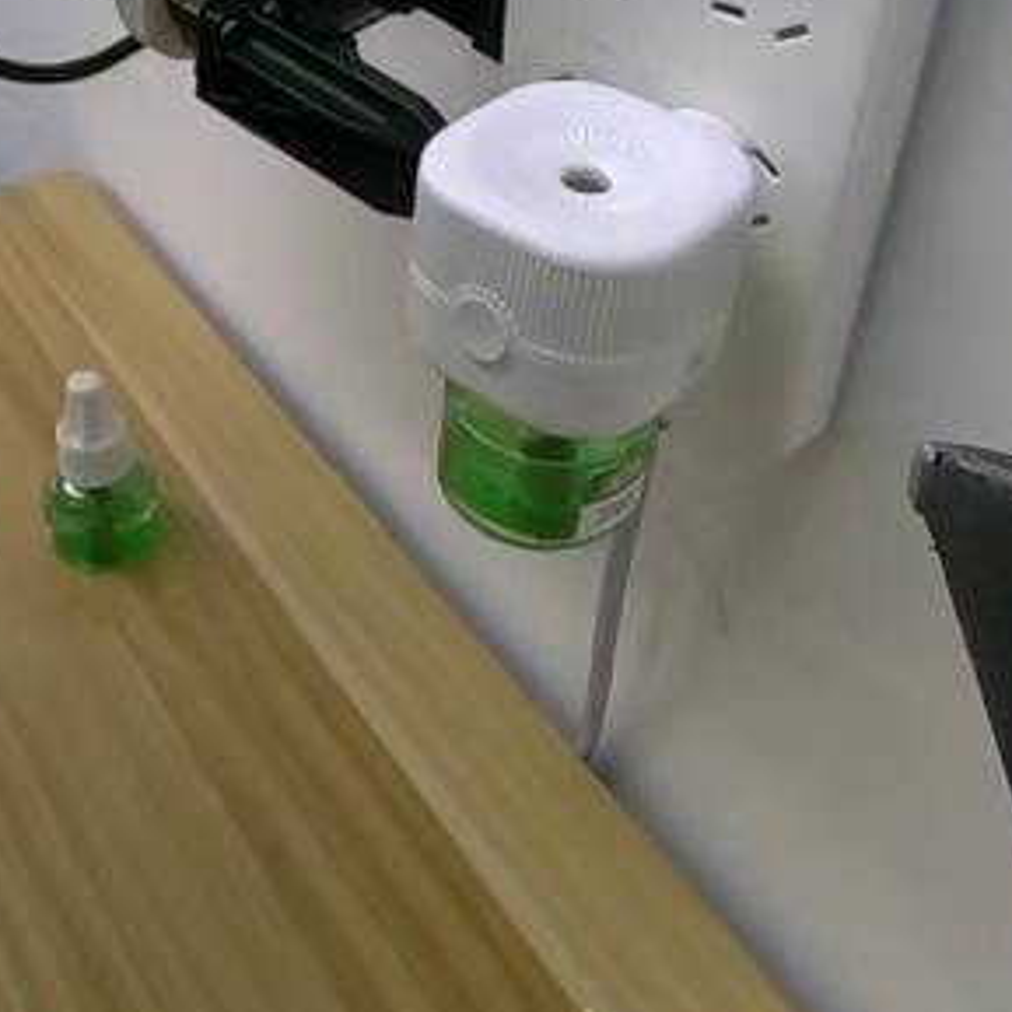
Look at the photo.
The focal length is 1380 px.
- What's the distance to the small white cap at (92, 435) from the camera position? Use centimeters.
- 49.2 cm
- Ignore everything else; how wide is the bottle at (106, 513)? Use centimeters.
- 3.5 cm
